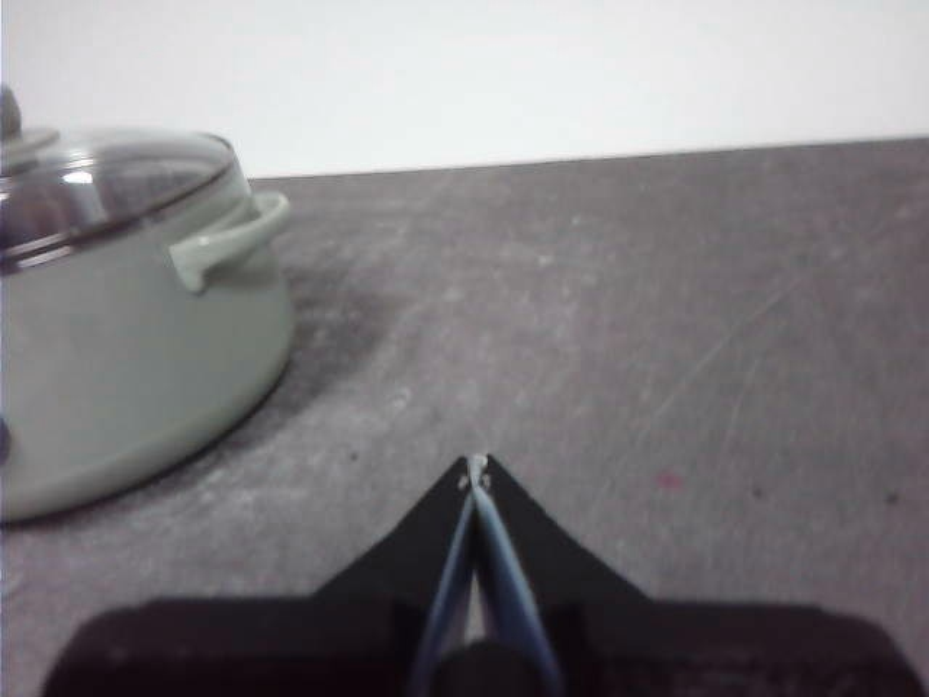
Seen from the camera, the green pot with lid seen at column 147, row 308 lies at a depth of 30.0 centimeters.
